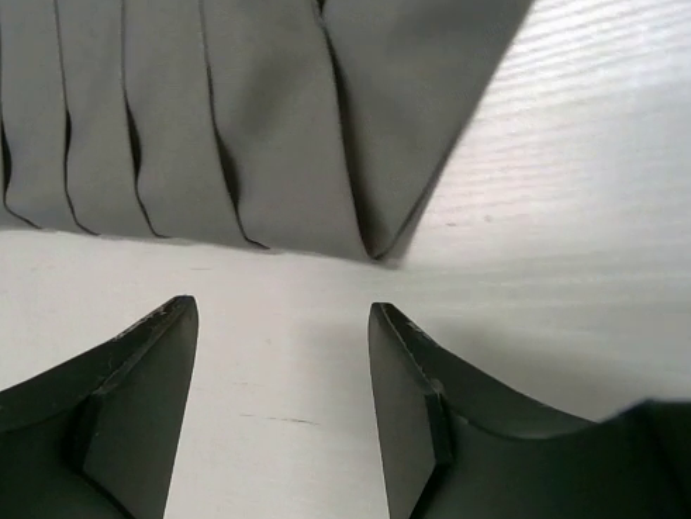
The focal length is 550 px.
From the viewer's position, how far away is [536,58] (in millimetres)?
167

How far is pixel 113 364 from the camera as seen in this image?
0.313ft

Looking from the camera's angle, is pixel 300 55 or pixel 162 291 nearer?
pixel 300 55

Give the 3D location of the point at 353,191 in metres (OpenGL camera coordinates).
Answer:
(0.003, 0.023, -0.188)

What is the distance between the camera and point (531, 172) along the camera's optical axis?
172 millimetres

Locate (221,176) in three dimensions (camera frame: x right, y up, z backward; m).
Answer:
(-0.045, 0.030, -0.196)

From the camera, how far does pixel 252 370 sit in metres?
0.227

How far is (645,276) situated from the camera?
161 millimetres

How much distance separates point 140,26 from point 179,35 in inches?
0.82

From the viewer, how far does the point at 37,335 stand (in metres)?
0.295

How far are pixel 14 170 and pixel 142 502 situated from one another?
20.6 centimetres

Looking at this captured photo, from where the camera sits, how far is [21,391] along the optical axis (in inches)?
3.24

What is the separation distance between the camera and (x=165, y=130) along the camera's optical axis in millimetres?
202

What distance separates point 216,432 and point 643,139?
196mm

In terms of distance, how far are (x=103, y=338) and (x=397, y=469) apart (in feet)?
0.663

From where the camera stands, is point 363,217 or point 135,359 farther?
point 363,217

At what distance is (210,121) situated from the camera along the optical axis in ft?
0.631

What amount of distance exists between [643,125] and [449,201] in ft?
0.190

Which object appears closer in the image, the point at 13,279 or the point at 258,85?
the point at 258,85

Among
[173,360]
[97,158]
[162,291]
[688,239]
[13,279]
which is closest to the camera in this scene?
[173,360]

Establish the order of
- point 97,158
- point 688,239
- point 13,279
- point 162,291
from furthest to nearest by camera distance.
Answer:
1. point 13,279
2. point 162,291
3. point 97,158
4. point 688,239

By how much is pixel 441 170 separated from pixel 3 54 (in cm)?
20.7

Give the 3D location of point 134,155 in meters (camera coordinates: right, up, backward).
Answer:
(-0.084, 0.041, -0.213)
